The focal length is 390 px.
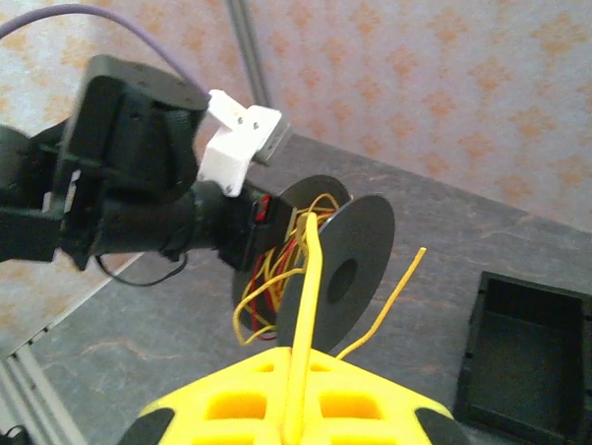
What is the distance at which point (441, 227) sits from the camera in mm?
665

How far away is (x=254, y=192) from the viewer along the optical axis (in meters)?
0.31

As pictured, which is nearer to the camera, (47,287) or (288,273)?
(288,273)

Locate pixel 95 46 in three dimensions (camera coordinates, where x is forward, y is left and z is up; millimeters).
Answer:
(623, 329, 289)

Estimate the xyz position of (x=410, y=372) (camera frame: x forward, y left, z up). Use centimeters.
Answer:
(50.6, -15.1, -19.8)

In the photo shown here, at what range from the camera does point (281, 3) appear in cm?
72.7

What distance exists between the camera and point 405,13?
585 millimetres

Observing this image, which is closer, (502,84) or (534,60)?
(534,60)

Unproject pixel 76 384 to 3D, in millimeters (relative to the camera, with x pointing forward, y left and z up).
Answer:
(583, 338, -249)

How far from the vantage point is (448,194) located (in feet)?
2.35

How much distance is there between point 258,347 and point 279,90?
0.59m

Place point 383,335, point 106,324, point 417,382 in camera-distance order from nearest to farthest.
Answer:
point 417,382 < point 383,335 < point 106,324

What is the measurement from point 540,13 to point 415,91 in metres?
0.21

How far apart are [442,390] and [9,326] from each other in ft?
2.41

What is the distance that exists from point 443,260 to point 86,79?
55.9cm

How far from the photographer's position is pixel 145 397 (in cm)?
54.9

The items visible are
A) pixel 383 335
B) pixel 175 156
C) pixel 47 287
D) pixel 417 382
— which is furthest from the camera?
pixel 47 287

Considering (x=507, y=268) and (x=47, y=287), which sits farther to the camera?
(x=47, y=287)

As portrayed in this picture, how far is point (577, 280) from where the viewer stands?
0.55 meters

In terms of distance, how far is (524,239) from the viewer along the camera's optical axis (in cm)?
61.6

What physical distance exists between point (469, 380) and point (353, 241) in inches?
8.14

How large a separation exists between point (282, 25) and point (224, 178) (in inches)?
22.71

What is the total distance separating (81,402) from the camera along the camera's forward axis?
1.842 feet
